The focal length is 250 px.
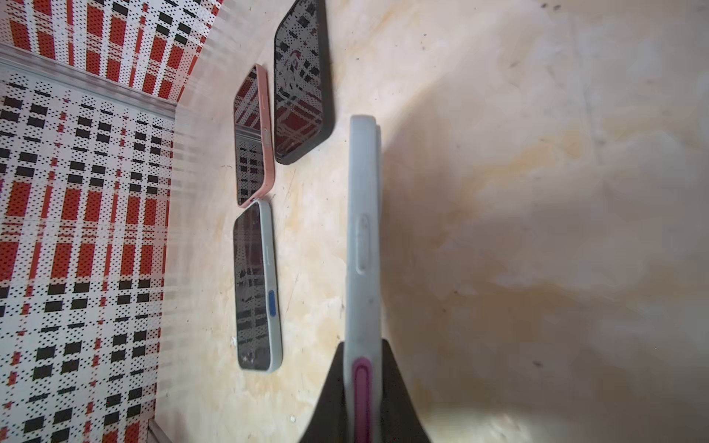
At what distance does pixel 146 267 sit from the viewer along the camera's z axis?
608 mm

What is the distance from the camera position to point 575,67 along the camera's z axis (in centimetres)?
9.5

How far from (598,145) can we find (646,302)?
0.165 feet

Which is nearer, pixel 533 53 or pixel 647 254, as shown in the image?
pixel 647 254

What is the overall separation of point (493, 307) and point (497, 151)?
6.3 cm

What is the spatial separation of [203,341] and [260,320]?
201 mm

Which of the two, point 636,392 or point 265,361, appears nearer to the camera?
point 636,392

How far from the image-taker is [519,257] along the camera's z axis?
101 millimetres

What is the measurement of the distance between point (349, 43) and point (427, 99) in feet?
0.308

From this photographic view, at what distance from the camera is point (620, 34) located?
87mm

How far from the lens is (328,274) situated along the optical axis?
0.594 ft

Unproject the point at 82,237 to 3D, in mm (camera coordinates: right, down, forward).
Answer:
(-607, 43, 544)

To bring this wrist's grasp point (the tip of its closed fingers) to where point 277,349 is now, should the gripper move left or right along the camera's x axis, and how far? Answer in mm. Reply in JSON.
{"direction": "left", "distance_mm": 68}

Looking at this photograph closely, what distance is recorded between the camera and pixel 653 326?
2.98 inches

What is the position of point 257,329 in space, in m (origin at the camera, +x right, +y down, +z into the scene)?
(-0.093, 0.097, 0.228)

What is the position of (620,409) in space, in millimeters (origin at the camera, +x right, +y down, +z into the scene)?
(83, 57, 79)

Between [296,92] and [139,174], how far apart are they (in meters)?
0.672

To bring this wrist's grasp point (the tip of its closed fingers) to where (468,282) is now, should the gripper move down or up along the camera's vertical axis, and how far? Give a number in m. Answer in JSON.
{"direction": "up", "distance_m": 0.022}

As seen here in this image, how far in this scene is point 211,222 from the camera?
1.244 feet

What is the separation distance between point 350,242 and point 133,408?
0.763 metres

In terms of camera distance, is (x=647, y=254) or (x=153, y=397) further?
(x=153, y=397)

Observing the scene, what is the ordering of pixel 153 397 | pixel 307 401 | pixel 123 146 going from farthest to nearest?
pixel 123 146, pixel 153 397, pixel 307 401

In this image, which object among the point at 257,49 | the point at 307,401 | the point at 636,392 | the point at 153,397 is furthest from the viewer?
the point at 153,397

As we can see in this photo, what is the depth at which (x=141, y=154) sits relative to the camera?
0.660 metres

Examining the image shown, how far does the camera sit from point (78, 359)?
49.7 centimetres

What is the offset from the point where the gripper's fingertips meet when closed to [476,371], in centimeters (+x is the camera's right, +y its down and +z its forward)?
(5.2, 1.3, 1.3)

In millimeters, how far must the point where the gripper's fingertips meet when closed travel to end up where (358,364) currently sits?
31
